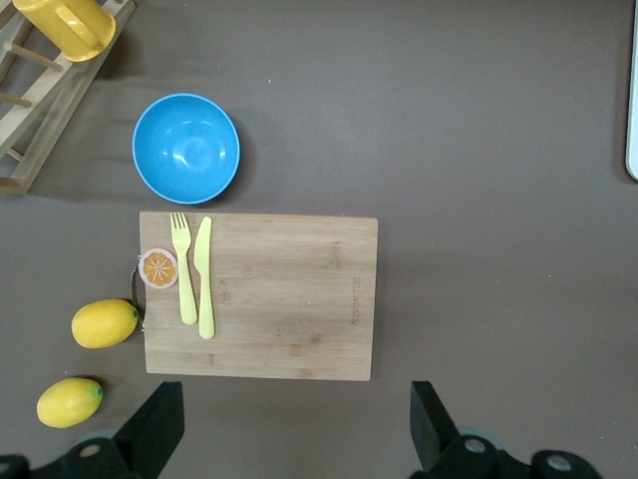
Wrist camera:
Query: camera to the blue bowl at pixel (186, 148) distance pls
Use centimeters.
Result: 51.7 cm.
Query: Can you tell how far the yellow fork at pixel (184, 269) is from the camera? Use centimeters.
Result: 53.5 cm.
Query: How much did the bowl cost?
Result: The photo doesn't show what the bowl cost, so I can't tell.
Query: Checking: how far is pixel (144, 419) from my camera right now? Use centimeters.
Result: 12.0 cm.
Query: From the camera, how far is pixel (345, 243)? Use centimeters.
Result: 53.4 cm.
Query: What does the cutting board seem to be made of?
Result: Light-coloured wood
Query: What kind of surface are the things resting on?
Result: A plain grey surface
